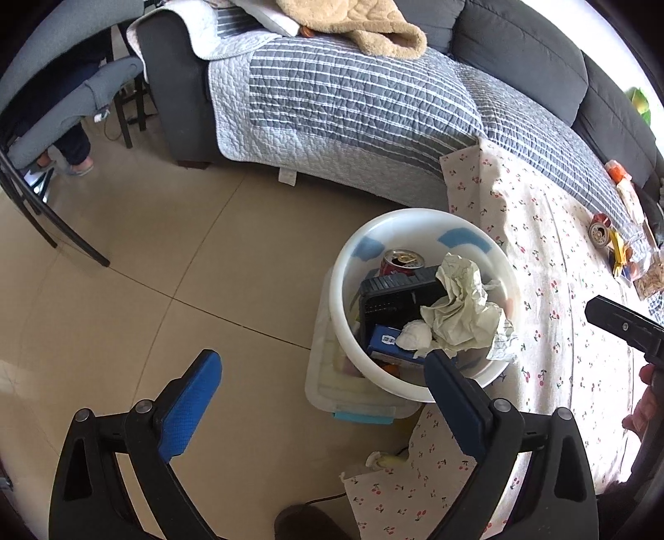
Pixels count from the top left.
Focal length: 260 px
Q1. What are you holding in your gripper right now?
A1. Nothing

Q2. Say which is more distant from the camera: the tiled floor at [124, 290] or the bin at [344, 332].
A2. the tiled floor

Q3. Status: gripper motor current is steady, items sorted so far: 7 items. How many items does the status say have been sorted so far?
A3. The status says 7 items have been sorted so far.

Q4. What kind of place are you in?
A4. You are in a living area with a sofa.

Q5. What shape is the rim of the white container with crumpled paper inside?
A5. Round

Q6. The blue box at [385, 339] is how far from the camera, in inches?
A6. roughly 8.9 in

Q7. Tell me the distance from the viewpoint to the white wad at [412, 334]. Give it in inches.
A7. roughly 8.3 in

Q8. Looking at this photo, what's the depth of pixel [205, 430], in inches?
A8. roughly 14.9 in

